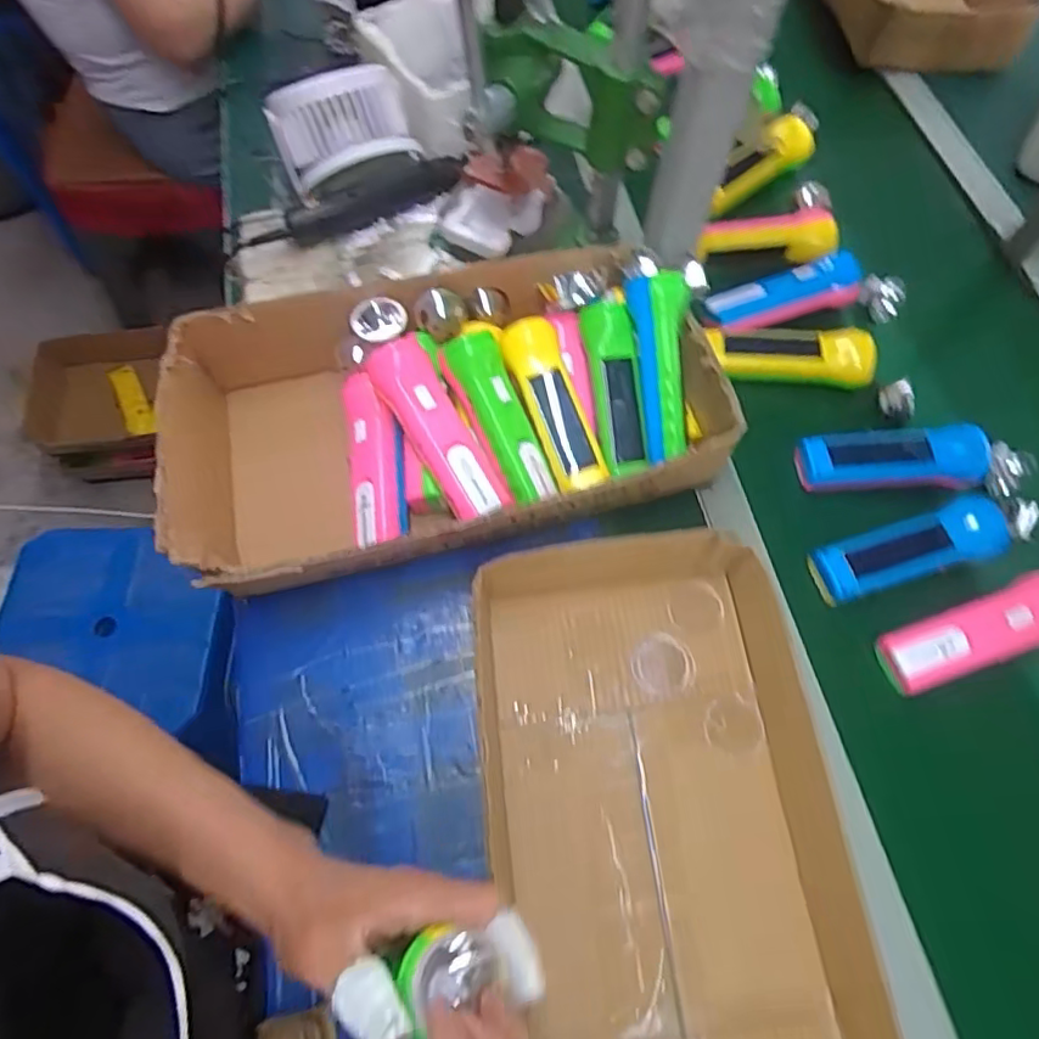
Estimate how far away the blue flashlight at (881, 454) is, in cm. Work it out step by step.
Opposite edges: (794, 462), (991, 455)
Real size ≈ 17.5 cm
Apparent size = √((991 - 794)² + (462 - 455)²) = 197 px
Focal length ≈ 680 px
Distance from the camera = focal length × real size / apparent size = 680 × 17.5 / 197 = 60.4 cm
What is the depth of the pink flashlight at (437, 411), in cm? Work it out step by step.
Opposite edges: (363, 300), (486, 515)
Real size ≈ 19.6 cm
Apparent size = √((486 - 363)² + (515 - 300)²) = 248 px
Distance from the camera = focal length × real size / apparent size = 680 × 19.6 / 248 = 53.7 cm
